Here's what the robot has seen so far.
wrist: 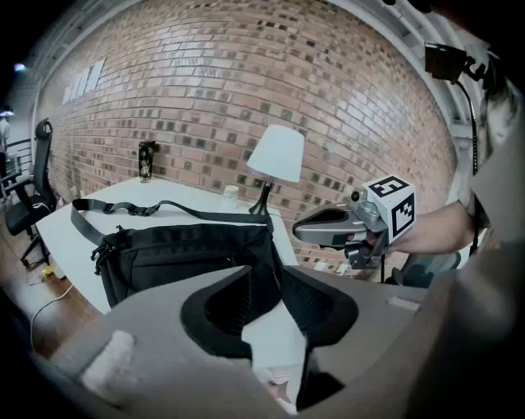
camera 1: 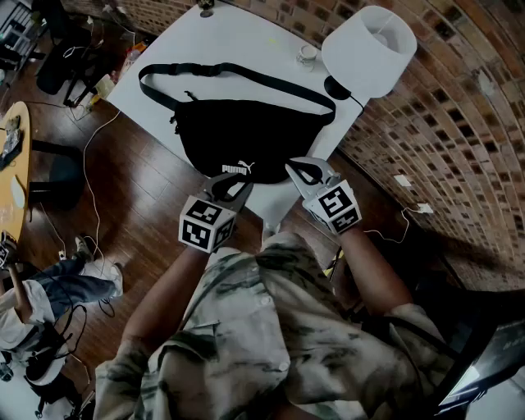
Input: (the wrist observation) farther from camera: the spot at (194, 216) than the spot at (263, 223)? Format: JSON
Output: {"answer": false}
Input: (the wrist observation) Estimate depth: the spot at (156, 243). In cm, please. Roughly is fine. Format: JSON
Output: {"answer_cm": 18}
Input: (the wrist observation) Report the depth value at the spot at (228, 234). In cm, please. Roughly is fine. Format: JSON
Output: {"answer_cm": 29}
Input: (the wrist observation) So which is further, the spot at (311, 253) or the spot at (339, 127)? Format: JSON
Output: {"answer": "spot at (311, 253)"}
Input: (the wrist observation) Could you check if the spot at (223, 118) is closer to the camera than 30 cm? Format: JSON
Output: {"answer": false}
